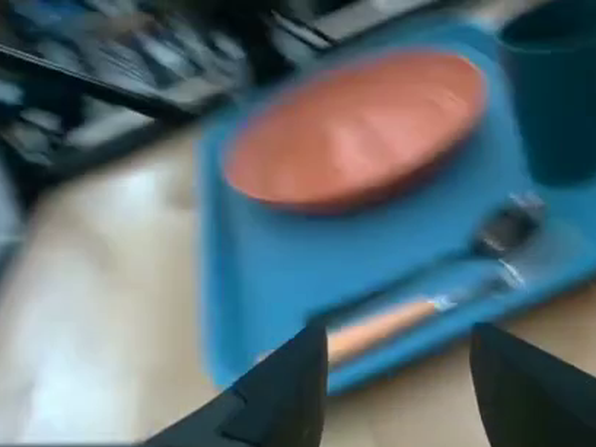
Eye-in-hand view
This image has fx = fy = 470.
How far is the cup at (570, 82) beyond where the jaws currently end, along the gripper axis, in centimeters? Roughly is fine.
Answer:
19 cm
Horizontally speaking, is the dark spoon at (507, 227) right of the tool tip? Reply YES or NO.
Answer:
YES
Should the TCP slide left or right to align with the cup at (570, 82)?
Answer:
right
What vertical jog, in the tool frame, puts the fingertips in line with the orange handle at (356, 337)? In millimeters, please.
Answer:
down by 86 mm
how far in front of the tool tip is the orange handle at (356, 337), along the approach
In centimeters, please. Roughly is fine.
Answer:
16 cm
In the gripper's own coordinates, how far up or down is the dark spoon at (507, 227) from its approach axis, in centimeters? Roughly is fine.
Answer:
down by 3 cm
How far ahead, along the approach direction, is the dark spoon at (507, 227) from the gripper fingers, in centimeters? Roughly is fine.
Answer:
20 cm
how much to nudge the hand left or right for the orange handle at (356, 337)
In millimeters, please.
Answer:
left by 16 mm
